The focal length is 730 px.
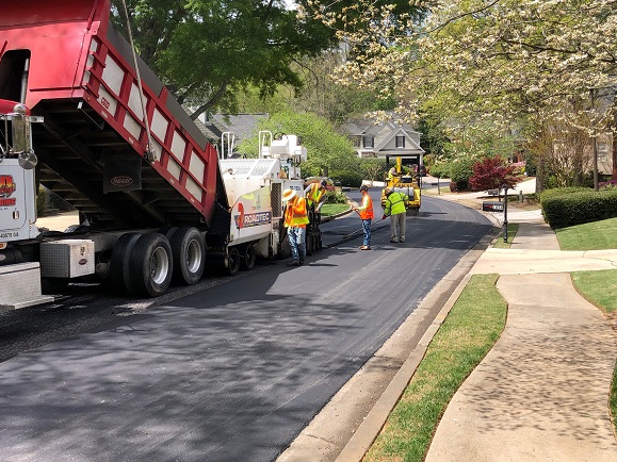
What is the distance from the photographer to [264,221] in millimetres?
15094

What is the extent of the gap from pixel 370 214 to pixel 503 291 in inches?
276

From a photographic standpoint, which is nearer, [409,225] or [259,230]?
[259,230]

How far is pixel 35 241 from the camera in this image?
9.58 m

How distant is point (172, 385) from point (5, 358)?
7.16 ft

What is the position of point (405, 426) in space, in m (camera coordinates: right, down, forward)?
(0.73, 1.48, 5.53)

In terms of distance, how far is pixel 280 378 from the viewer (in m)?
7.04

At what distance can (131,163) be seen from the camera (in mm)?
10986

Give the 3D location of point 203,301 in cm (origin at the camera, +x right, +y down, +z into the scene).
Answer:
(-160, 108, 1109)

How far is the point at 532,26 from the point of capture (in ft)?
30.3

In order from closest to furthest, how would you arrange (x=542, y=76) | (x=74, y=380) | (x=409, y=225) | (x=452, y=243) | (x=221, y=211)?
1. (x=74, y=380)
2. (x=542, y=76)
3. (x=221, y=211)
4. (x=452, y=243)
5. (x=409, y=225)

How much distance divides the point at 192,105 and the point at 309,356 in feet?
127

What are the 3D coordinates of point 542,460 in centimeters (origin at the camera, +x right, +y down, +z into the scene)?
(155, 152, 482)

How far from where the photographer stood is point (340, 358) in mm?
7894

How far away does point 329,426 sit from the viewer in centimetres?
583

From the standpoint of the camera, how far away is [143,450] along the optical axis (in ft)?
16.9

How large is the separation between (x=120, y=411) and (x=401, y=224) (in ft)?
49.4

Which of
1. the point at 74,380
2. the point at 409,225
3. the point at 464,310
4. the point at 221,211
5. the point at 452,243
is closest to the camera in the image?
the point at 74,380

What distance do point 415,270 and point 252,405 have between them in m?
8.98

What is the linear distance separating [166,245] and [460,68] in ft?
18.1

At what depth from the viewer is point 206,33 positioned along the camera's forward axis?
19.9 m

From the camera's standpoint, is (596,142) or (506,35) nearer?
(506,35)
